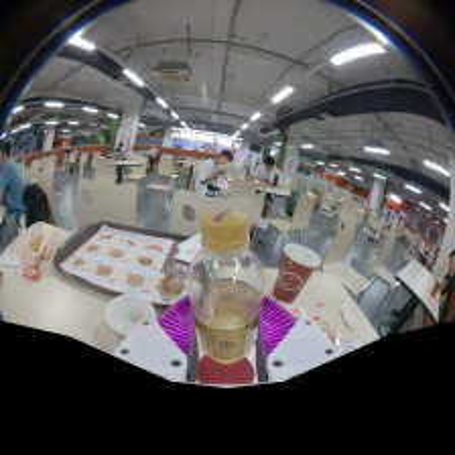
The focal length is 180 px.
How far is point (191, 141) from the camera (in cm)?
666.7
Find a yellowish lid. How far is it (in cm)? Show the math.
Position in the image: (226, 230)
Edges: (202, 231), (248, 231)
Apparent span = 248 - 202 = 46 px
Real span ≈ 2.4 cm
Distance = focal length * real span / apparent span = 180 * 2.4 / 46 = 9.4 cm
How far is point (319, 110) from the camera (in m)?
3.338
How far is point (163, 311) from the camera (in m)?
0.289
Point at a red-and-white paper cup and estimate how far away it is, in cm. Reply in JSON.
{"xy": [299, 263], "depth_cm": 33.2}
